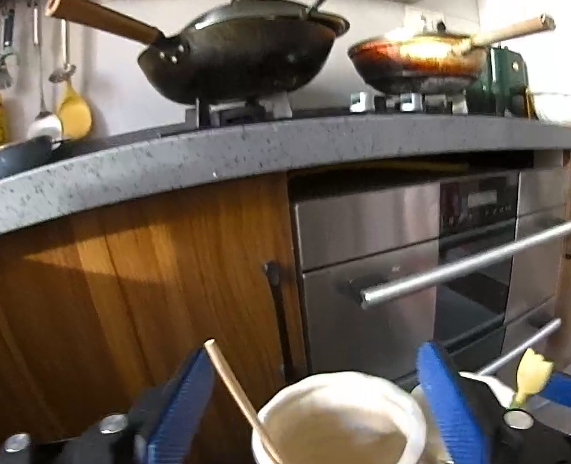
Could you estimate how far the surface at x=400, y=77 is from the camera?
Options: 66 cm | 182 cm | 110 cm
66 cm

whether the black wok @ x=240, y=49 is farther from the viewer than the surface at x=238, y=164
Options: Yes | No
Yes

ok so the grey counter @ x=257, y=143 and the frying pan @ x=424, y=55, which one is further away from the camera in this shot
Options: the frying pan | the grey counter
the frying pan

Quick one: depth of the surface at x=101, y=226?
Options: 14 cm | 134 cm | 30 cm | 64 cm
30 cm

